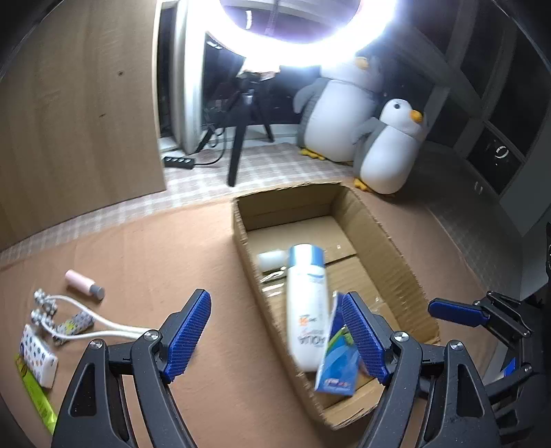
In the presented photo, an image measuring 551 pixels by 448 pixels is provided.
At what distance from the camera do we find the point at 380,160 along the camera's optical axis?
348 mm

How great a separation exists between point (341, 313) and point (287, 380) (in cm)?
9.4

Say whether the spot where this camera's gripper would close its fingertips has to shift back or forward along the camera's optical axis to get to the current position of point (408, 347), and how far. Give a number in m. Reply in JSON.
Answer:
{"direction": "back", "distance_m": 0.067}

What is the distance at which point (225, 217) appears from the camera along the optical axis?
0.305 metres

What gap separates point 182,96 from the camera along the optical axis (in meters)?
0.294

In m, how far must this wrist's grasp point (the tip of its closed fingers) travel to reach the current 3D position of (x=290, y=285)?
0.100

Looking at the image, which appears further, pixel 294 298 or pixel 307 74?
pixel 307 74

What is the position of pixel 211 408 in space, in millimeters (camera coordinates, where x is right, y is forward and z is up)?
(-66, 155, -175)

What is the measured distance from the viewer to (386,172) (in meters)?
0.356

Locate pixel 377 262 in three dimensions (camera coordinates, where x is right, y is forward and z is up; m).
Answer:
(0.138, 0.265, -0.036)

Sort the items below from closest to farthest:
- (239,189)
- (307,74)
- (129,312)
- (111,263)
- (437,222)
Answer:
(129,312)
(111,263)
(239,189)
(307,74)
(437,222)

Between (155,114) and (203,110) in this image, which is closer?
(155,114)

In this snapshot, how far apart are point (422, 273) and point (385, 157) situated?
0.222 m

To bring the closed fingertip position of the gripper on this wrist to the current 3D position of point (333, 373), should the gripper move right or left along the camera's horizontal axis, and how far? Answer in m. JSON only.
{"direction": "right", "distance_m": 0.057}

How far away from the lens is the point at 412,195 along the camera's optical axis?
451 millimetres

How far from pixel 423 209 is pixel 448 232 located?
3.54 inches

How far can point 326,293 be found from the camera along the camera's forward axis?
22.5 centimetres

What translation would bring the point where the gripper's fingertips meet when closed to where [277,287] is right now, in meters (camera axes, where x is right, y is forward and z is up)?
(0.001, 0.117, -0.028)

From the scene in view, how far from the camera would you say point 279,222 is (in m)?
0.305

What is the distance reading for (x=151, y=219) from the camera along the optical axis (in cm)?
27.8

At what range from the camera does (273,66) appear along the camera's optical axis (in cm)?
25.2

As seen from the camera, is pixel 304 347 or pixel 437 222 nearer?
pixel 304 347

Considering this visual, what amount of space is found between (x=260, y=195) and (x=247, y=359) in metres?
0.191

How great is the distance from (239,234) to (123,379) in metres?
0.220

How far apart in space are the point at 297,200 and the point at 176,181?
0.709 ft

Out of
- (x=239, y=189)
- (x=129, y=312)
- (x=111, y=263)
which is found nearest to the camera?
(x=129, y=312)

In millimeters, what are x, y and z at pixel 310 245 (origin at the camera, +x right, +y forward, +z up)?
(41, 255, -13)
